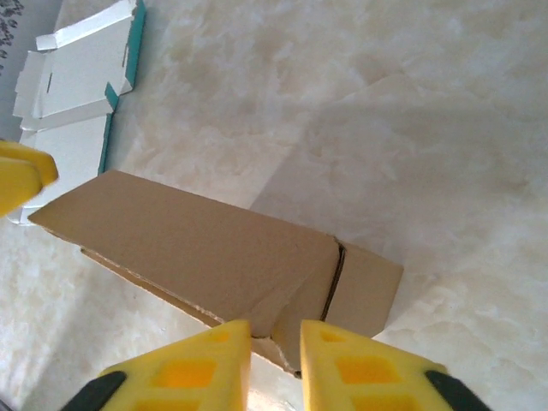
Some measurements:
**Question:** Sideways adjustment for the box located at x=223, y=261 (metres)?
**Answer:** Around 0.02 metres left.

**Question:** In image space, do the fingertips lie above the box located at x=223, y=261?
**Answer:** No.

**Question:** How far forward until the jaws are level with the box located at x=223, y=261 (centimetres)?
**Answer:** About 4 centimetres, forward only.

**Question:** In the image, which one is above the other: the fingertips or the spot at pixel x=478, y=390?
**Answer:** In the image, the fingertips are above the spot at pixel x=478, y=390.

